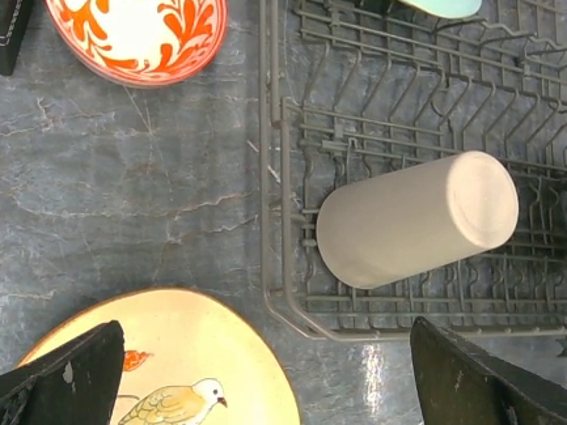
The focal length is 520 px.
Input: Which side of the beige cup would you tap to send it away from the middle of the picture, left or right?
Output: Left.
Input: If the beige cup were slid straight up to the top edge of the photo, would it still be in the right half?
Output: Yes.
